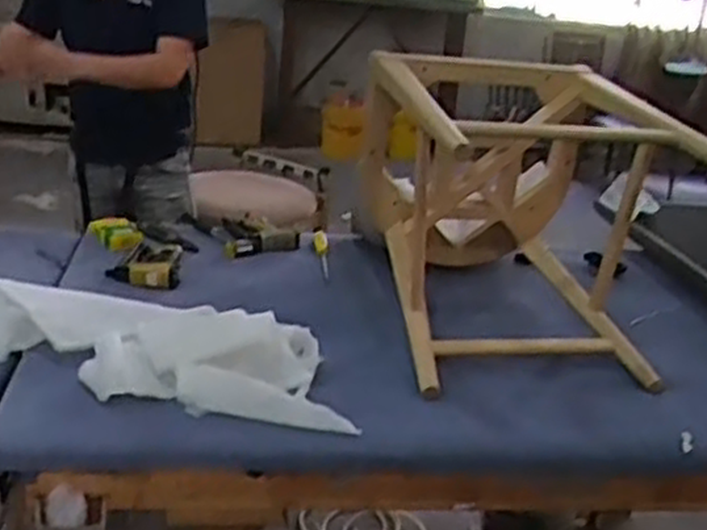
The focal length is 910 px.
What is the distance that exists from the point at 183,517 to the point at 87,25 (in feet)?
4.424

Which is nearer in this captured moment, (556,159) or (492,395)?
(492,395)

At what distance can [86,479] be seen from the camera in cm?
134.2

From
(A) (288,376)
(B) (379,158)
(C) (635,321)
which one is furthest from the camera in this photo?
(C) (635,321)

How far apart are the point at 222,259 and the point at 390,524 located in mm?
888

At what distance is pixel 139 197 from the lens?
7.939 ft

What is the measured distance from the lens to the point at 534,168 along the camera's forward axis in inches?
78.42

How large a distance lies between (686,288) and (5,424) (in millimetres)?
1477

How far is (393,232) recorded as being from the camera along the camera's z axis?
1.972 metres

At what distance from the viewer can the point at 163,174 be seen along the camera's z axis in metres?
2.457

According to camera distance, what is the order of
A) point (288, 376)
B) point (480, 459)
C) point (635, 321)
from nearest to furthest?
point (480, 459), point (288, 376), point (635, 321)

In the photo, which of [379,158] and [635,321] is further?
[635,321]

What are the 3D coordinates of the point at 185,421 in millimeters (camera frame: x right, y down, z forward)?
(-250, 234, 1371)

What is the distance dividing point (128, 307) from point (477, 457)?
0.637m

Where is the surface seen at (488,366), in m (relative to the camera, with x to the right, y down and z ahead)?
(0.238, 0.179, 1.606)

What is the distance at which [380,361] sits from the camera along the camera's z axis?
63.66 inches

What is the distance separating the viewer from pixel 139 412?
1.386 m

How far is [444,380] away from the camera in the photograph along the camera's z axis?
1.546m

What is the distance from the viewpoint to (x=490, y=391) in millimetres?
1508

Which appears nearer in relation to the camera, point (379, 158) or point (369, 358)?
point (369, 358)

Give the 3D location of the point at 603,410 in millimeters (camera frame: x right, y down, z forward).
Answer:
(418, 243, 1509)

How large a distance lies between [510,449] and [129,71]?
1335 millimetres

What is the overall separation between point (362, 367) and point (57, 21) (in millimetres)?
1264
